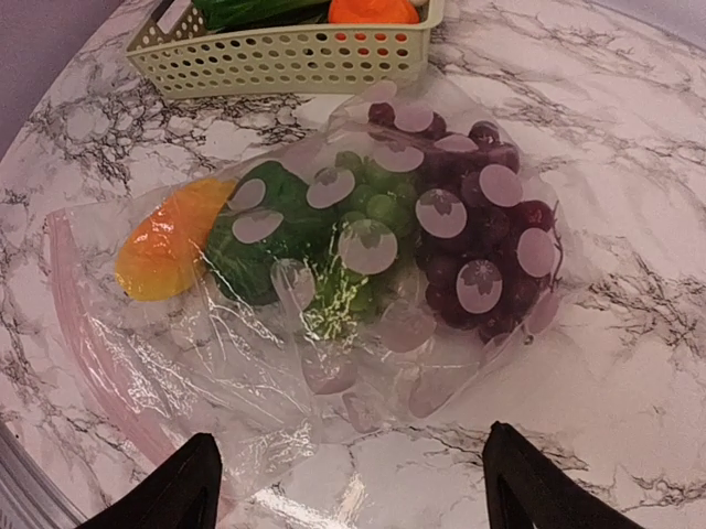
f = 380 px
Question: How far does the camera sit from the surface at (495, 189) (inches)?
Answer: 7.3 in

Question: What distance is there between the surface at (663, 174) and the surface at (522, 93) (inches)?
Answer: 5.8 in

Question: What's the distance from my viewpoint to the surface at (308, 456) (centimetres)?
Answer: 22.1 cm

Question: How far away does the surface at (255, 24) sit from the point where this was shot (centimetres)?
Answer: 35.5 cm

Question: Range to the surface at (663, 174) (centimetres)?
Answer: 23.9 cm

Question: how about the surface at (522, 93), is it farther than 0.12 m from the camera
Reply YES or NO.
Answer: YES

